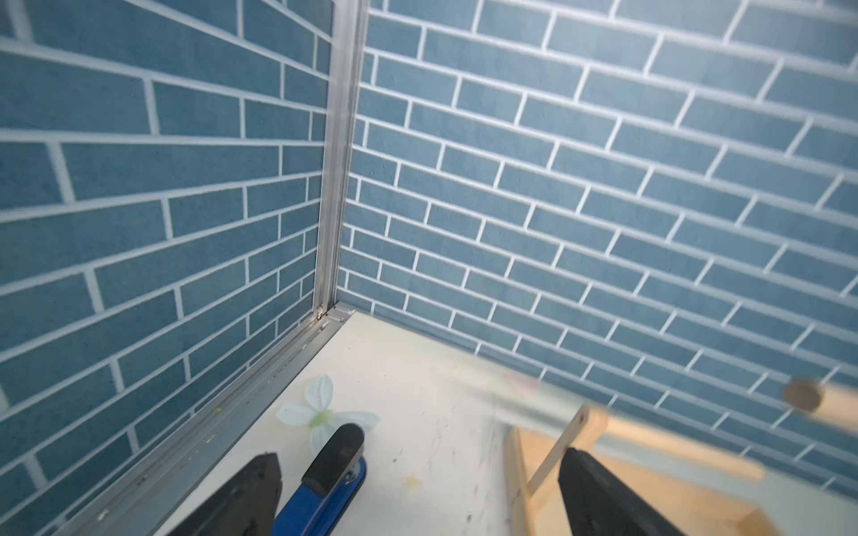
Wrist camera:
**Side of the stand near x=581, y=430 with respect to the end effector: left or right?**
right

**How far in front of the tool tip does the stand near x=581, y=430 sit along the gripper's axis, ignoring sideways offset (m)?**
0.099 metres

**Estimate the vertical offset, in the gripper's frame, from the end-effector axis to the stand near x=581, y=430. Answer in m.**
0.111 metres down

